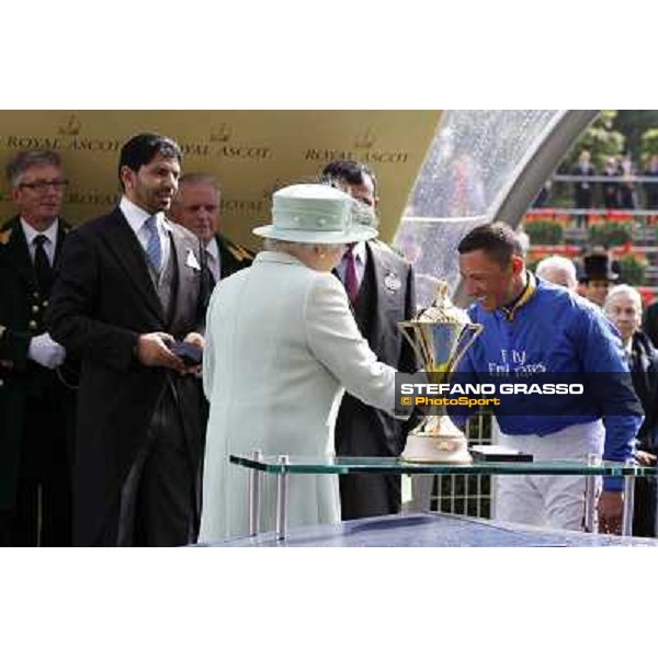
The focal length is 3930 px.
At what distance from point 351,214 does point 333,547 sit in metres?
1.31

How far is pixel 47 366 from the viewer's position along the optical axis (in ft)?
43.7

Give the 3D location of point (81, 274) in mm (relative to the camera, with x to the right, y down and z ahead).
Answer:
(-829, -182, 13185)

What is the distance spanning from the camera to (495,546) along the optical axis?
40.7 feet

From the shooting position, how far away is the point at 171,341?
13.2 meters

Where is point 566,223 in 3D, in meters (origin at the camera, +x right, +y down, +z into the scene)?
(0.78, -0.35, 13.00)

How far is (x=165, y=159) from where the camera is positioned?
13.1 m

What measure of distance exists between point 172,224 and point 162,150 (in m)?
0.30

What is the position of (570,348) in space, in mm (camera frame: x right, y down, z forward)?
(810, 64, 13173)

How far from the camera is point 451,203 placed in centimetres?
1317

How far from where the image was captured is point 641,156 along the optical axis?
13013 millimetres

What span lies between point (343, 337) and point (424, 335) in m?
0.37

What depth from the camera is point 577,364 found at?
1316 cm

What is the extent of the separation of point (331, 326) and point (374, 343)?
83cm

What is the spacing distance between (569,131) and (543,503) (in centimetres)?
126

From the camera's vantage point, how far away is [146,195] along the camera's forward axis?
13219 millimetres

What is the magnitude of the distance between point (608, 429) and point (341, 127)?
135 cm

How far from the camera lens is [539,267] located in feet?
43.0
